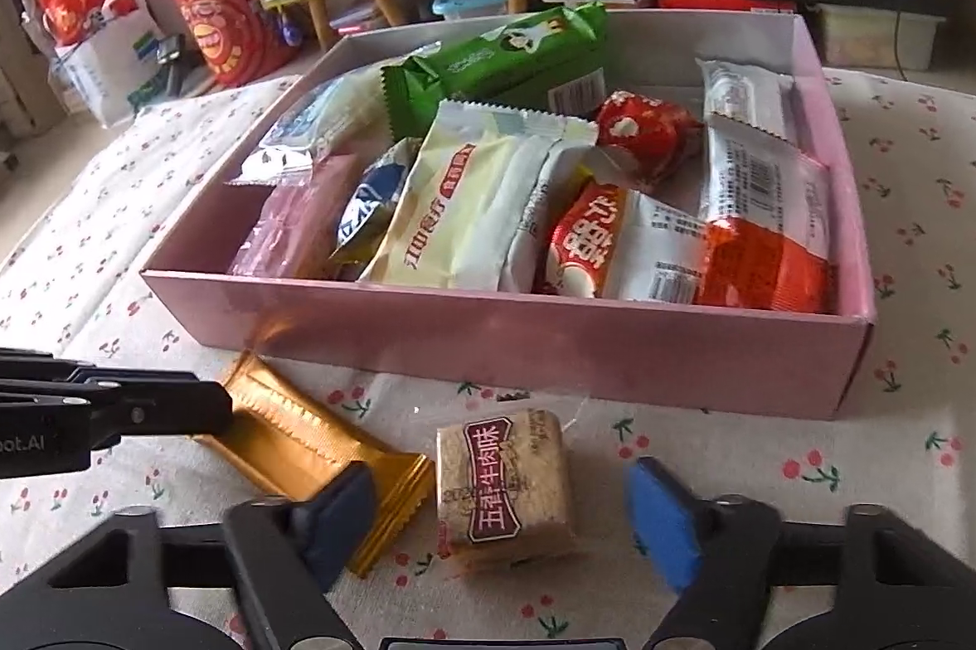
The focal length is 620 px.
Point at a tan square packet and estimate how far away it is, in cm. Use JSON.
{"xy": [507, 487], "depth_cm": 15.5}
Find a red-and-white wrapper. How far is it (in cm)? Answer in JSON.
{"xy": [761, 202], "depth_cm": 17.3}
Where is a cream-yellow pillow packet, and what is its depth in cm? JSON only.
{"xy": [469, 198], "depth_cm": 20.5}
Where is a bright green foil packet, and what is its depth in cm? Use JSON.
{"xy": [494, 61], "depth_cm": 24.8}
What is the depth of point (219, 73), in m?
1.350
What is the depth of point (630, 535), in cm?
15.9
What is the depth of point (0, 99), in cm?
173.4
